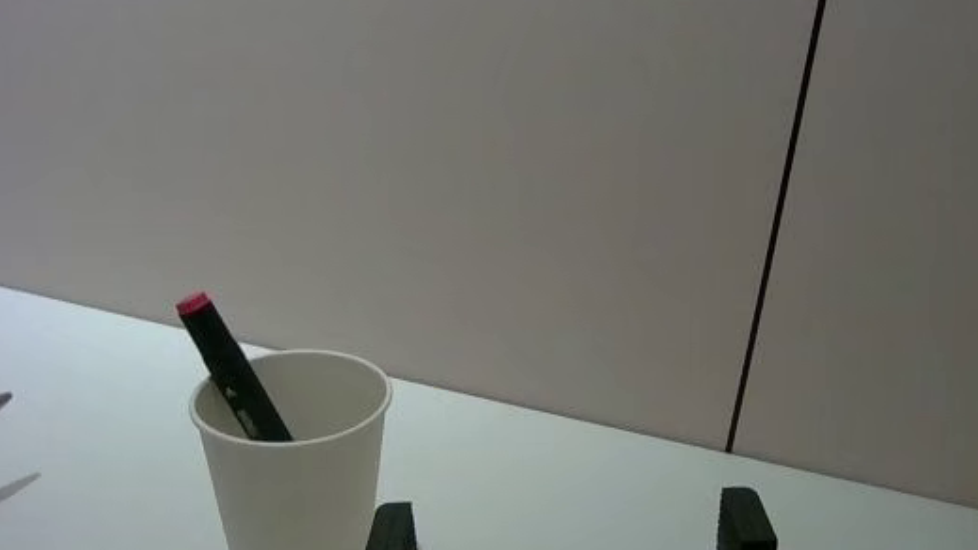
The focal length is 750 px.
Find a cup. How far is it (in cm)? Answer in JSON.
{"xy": [293, 488], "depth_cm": 30.9}
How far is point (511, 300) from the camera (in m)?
0.534
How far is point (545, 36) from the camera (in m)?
0.460
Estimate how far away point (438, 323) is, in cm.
55.9
